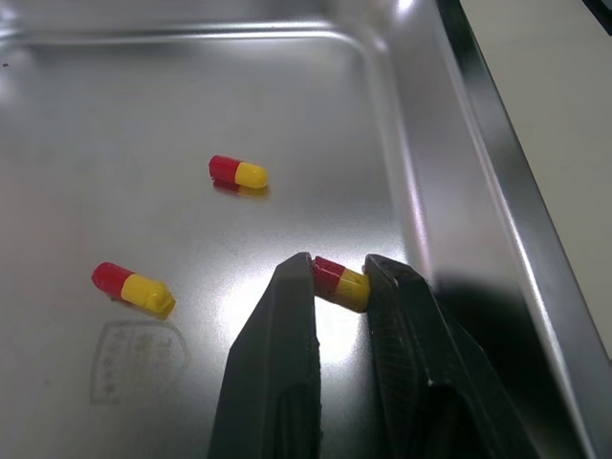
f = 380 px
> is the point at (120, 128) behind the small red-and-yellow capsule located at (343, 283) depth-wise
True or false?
True.
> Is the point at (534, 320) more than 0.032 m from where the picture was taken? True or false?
True.
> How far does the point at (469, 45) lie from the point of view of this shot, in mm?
109
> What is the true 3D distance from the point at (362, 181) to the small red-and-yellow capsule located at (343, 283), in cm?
3.7
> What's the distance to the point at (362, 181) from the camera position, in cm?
11.5
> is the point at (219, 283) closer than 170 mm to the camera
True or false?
True.
